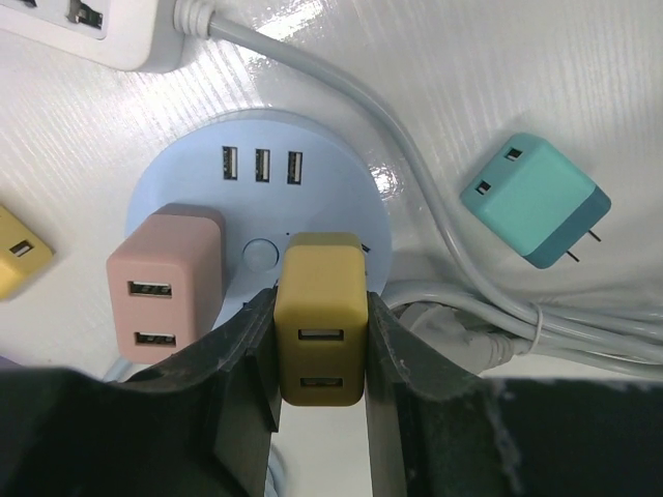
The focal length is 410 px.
the round light-blue power hub at [260, 176] depth (inches)	5.9
depth to the mustard-yellow USB charger plug at [322, 312] (inches)	4.3
camera range to the teal charger at [534, 202] (inches)	6.4
pixel [459, 127]/the white power strip at [94, 25] farther from lens	pixel [459, 127]
distant one of the pink charger at [167, 285], pixel [21, 112]	pixel [21, 112]
depth to pixel [46, 93] (inches)	6.3
farther one between pixel [75, 95] and pixel [330, 299]	pixel [75, 95]
Distance (the round light-blue power hub at [260, 176], the white power strip at [94, 25]) (inches)	2.7
